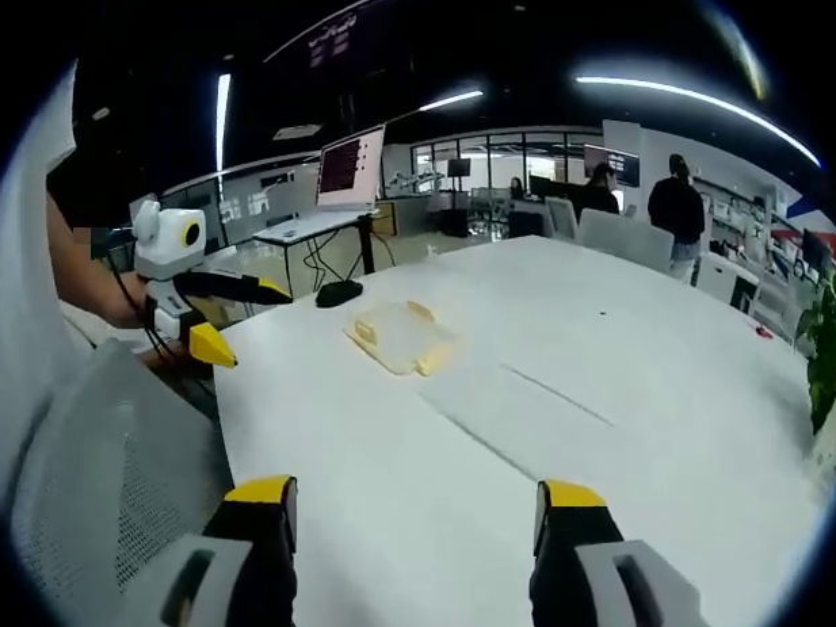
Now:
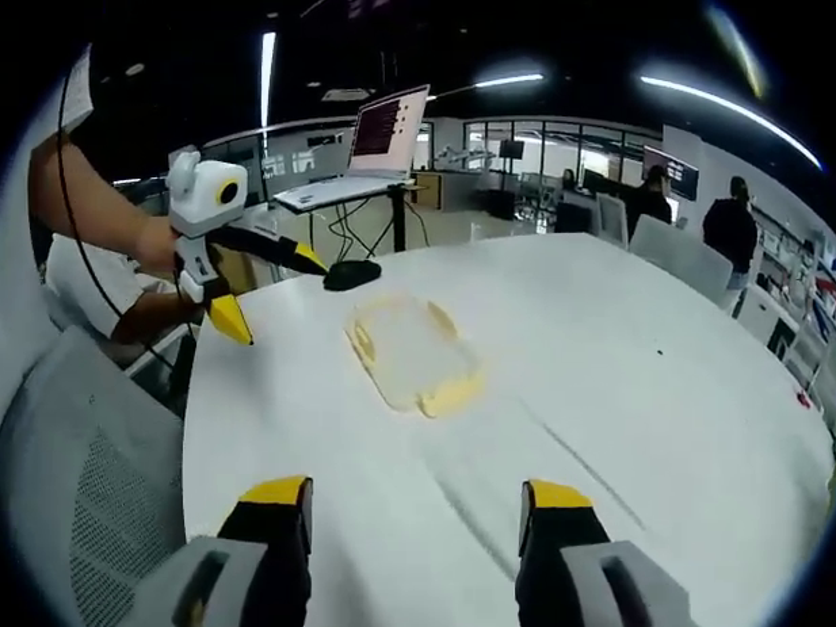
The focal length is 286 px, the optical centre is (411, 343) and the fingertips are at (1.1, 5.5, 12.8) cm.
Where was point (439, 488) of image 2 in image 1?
[443, 416]
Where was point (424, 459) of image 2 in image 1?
[426, 401]
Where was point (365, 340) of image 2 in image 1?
[366, 332]
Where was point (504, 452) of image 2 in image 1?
[488, 391]
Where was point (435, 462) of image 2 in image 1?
[435, 403]
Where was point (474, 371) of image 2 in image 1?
[455, 342]
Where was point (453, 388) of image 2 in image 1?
[440, 355]
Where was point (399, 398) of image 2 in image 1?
[400, 367]
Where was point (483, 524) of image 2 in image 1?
[484, 436]
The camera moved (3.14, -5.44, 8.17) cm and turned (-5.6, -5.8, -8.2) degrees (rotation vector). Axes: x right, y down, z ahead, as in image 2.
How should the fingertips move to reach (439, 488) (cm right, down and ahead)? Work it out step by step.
In image 1: (443, 416)
Lens distortion: too large to triangulate
Depth ≈ 19.0 cm
Right of the camera ≈ 2.1 cm
Down from the camera ≈ 10.6 cm
Offset = (right, down, depth) - fingertips = (2.1, 10.6, 19.0) - (1.1, 5.5, 12.8) = (1.0, 5.1, 6.2) cm
Between the fingers? no
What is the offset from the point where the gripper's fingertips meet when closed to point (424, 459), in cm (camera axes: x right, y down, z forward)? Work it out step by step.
In image 1: (426, 401)
Lens distortion: too large to triangulate
Depth ≈ 21.0 cm
Right of the camera ≈ 1.1 cm
Down from the camera ≈ 9.1 cm
Offset = (right, down, depth) - fingertips = (1.1, 9.1, 21.0) - (1.1, 5.5, 12.8) = (0.0, 3.6, 8.2) cm
Between the fingers? no
